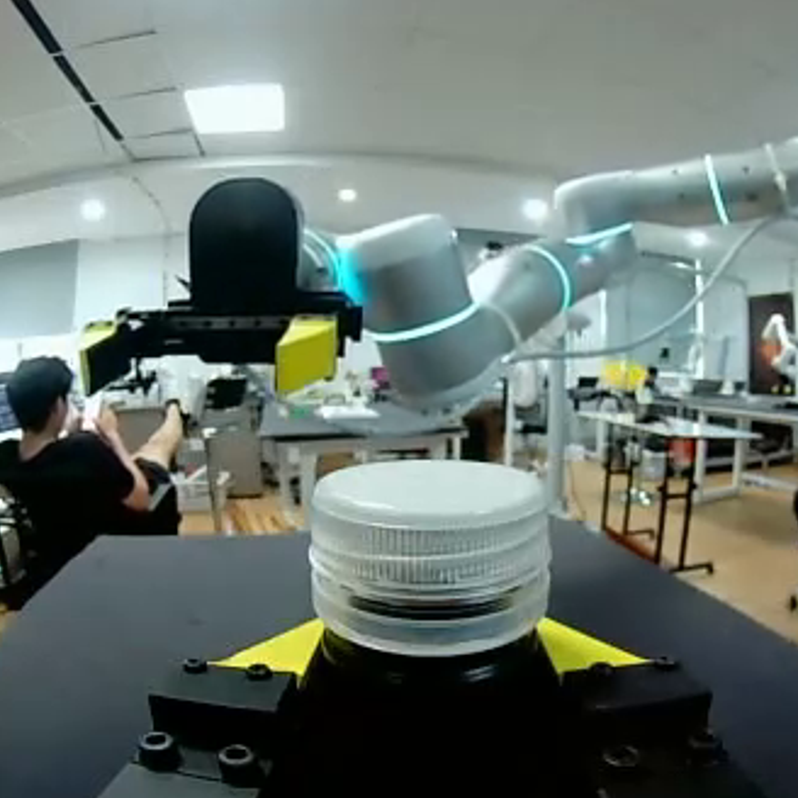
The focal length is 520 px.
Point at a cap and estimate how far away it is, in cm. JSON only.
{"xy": [426, 553], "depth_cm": 7.9}
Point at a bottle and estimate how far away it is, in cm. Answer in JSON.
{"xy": [431, 796], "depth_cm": 7.3}
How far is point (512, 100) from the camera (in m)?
2.216
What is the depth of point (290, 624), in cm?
43.6
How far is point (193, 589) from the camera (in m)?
0.491
